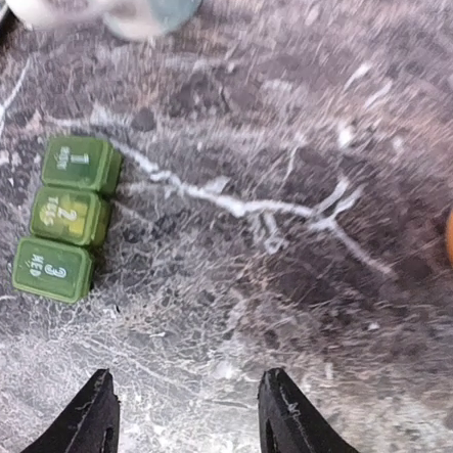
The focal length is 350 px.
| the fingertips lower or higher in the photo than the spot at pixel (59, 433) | higher |
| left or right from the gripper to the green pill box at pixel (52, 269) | left |
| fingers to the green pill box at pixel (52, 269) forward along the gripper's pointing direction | 0.07 m |
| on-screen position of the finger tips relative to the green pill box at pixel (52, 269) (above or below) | below |
